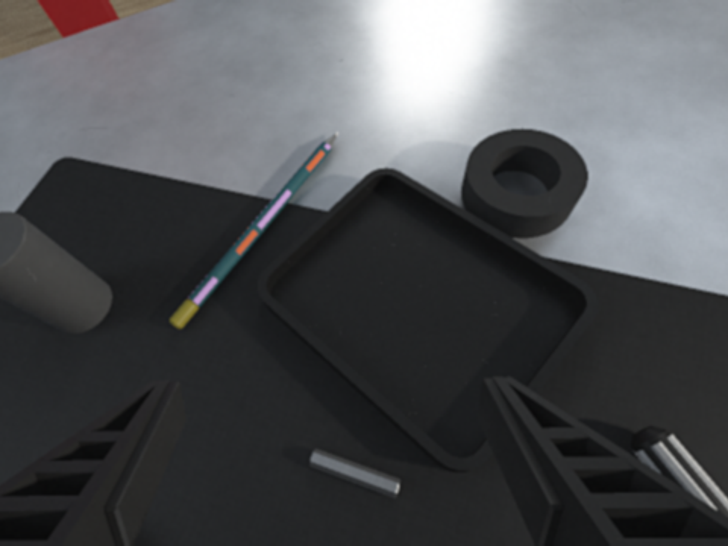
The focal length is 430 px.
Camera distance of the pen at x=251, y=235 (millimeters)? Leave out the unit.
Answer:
225
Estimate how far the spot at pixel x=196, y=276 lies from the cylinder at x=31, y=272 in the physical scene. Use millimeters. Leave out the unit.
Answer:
74
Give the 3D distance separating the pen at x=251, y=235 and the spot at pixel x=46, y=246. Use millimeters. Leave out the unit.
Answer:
93
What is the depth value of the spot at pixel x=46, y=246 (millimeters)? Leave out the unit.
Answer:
173
